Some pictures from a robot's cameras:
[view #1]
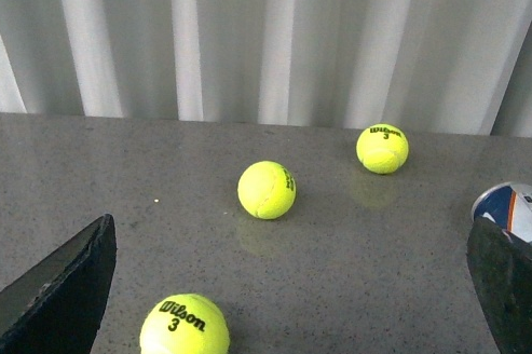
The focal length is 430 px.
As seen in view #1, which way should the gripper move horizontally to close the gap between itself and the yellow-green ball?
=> left
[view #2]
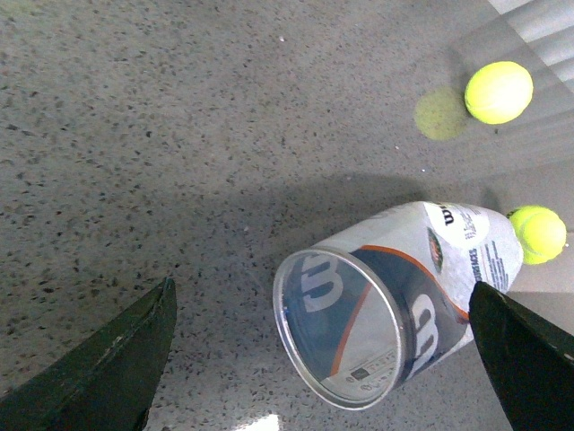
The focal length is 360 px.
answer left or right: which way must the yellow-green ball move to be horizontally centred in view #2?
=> left
